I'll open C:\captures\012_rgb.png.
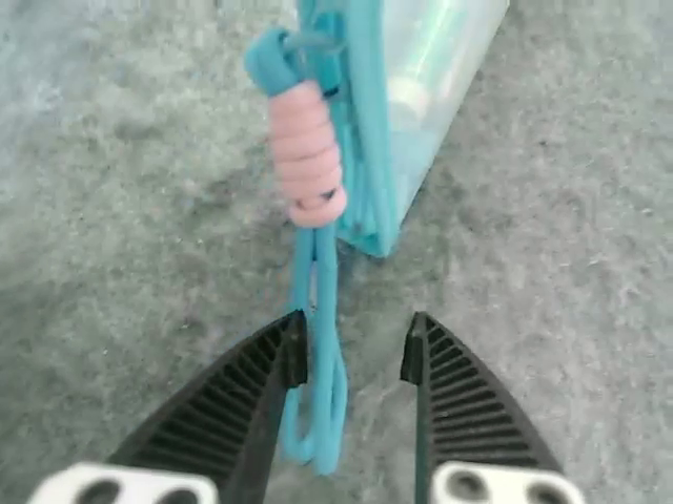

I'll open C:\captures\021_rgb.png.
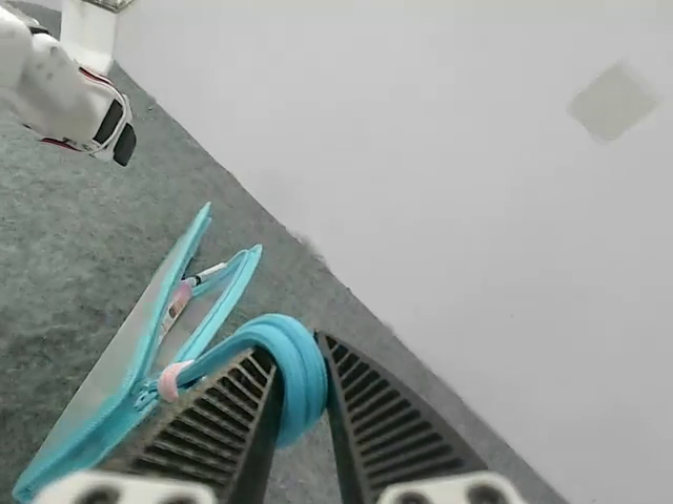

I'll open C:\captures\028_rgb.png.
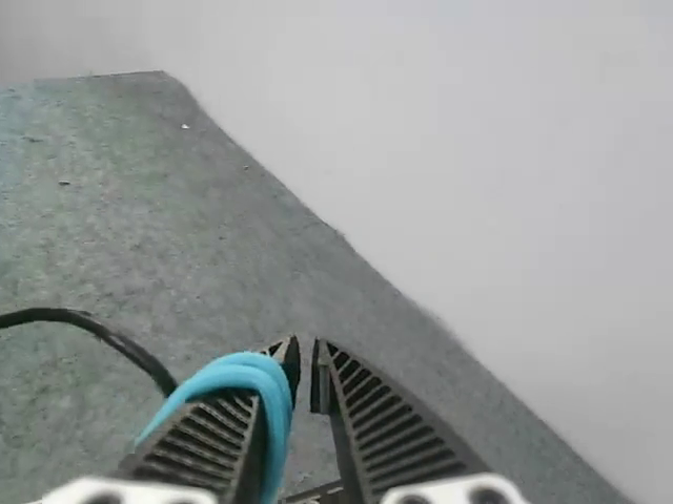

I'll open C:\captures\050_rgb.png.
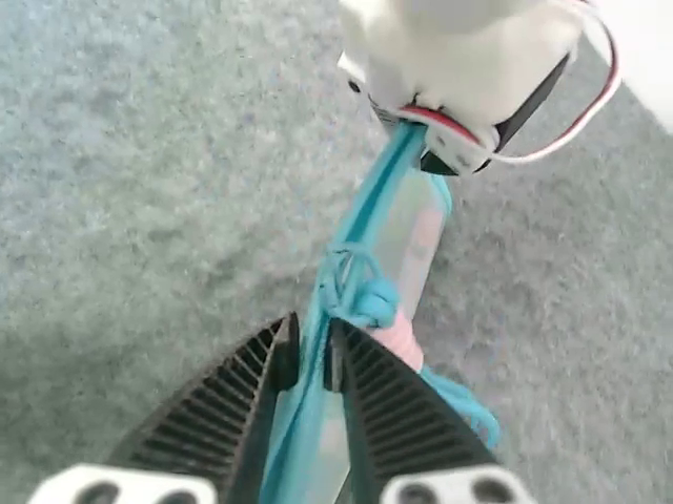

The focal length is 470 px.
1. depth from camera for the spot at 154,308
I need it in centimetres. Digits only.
22.6
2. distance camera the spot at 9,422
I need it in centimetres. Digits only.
19.2
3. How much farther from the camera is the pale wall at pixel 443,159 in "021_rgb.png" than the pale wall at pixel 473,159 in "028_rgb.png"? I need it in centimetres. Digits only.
11.8
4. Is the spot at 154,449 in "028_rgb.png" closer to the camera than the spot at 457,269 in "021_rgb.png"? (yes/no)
yes
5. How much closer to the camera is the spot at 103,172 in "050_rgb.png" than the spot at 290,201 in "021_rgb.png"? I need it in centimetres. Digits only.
39.8
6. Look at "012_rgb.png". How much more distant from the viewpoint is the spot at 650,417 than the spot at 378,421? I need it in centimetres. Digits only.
4.3
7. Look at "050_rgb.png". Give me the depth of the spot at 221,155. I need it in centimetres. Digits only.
27.1
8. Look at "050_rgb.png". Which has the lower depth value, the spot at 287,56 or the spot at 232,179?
spot at 232,179
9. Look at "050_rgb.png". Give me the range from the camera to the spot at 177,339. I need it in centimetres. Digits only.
22.2
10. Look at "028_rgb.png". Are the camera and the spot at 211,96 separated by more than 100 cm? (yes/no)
no
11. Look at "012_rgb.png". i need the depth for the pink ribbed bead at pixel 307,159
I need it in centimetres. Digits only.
11.5
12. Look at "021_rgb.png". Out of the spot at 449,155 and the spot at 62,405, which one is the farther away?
spot at 449,155
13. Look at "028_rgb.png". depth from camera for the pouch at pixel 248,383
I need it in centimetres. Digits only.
10.3
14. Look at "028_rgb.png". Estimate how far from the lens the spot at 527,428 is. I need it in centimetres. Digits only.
45.3
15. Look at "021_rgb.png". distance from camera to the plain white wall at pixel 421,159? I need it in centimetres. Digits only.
55.9
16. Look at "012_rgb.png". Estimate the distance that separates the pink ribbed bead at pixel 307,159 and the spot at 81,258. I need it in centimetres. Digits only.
9.1
